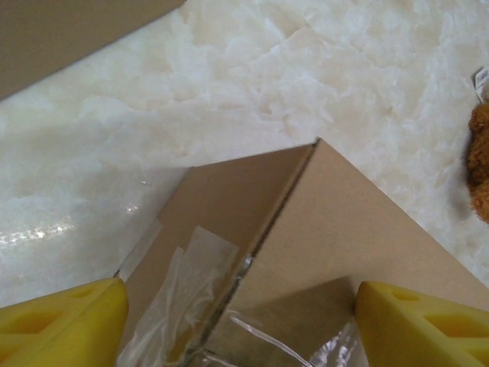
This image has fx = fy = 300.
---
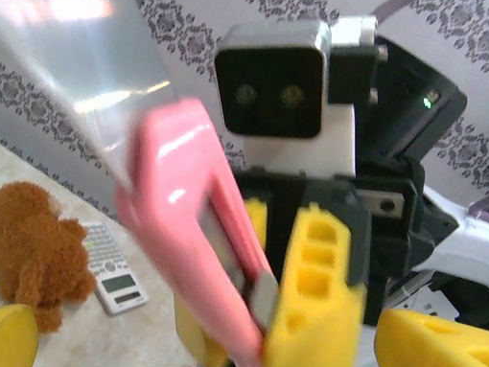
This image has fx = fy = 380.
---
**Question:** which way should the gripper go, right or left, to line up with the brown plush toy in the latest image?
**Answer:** Left

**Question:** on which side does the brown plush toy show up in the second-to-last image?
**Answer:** Right

